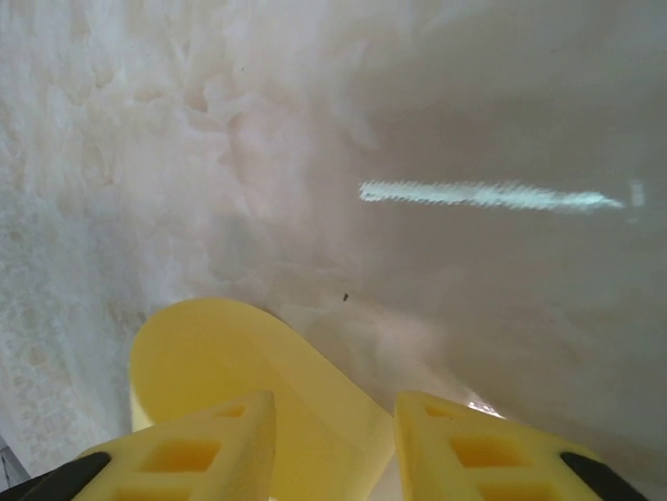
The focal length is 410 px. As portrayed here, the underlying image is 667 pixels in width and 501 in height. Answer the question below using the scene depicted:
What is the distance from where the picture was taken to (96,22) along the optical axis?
174 millimetres

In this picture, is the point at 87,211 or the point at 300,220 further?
the point at 87,211

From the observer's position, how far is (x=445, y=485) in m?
0.056

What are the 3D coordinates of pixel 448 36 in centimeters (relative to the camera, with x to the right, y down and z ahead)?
(2.4, -4.6, 8.5)

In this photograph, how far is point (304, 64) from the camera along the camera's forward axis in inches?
4.32

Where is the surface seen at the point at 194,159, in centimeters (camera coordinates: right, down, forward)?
(-5.1, -3.5, 15.0)

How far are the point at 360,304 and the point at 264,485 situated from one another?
0.051 metres

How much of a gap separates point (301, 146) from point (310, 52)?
0.080ft

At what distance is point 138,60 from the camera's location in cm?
16.0

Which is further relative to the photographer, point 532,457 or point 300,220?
point 300,220

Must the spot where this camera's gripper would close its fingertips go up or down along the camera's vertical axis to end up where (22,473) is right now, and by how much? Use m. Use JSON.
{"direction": "down", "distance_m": 0.257}

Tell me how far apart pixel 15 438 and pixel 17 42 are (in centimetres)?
47.7

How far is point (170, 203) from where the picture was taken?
0.166 m

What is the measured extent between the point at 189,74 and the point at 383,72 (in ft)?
0.261

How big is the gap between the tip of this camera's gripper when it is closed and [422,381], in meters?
0.026

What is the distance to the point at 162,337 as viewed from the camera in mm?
119

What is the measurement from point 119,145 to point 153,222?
4.0 cm

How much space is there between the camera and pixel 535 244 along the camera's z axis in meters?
0.083

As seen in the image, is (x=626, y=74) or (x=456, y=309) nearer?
(x=626, y=74)

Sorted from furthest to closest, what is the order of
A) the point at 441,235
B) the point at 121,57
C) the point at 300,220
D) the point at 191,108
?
the point at 121,57 → the point at 191,108 → the point at 300,220 → the point at 441,235

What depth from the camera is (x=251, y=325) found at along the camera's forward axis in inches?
5.19

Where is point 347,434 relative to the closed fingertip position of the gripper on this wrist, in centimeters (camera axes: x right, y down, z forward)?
(0.3, 1.3, 1.7)

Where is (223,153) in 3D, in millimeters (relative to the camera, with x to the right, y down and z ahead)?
(-37, -34, 138)

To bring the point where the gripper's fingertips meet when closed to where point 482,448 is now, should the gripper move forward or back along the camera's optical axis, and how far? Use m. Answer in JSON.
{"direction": "back", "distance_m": 0.022}

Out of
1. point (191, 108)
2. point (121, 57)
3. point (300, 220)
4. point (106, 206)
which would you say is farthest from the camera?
point (106, 206)

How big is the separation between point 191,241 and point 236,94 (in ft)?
0.201

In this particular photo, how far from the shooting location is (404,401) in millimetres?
83
